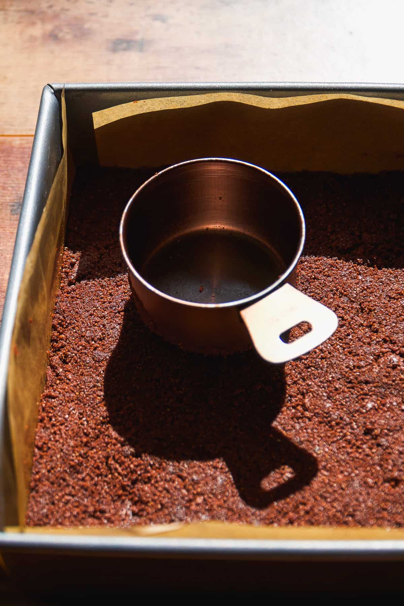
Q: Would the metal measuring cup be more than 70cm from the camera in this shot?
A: No.
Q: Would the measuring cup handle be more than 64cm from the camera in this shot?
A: No.
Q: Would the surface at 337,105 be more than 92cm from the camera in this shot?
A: No.
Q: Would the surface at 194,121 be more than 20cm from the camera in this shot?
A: Yes.
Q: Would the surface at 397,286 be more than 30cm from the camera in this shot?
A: Yes.
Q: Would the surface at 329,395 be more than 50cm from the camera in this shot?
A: No.
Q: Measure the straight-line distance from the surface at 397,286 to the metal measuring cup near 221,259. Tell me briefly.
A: 8.2cm
